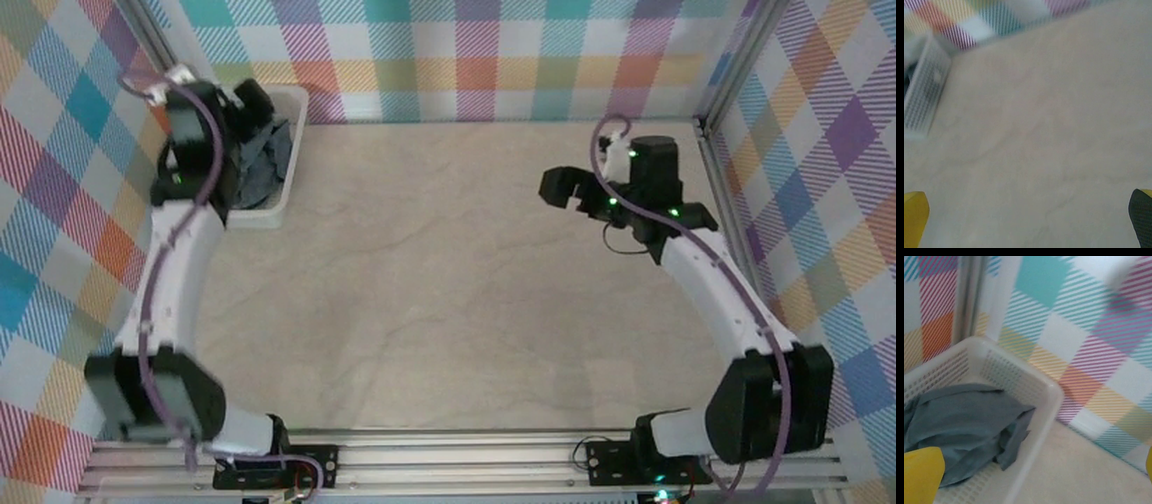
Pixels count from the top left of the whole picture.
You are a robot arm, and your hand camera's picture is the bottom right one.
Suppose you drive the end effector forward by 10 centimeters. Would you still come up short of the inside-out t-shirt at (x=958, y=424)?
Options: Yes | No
Yes
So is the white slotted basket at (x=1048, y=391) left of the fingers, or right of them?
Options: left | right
right
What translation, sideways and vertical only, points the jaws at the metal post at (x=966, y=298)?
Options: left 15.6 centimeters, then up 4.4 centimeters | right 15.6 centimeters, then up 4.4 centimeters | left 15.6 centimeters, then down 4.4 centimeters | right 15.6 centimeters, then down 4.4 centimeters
left 15.6 centimeters, then up 4.4 centimeters
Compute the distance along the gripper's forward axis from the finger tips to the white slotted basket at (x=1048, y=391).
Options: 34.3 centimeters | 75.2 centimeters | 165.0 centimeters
34.3 centimeters
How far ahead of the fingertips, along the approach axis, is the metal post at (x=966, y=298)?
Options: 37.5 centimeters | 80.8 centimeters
37.5 centimeters
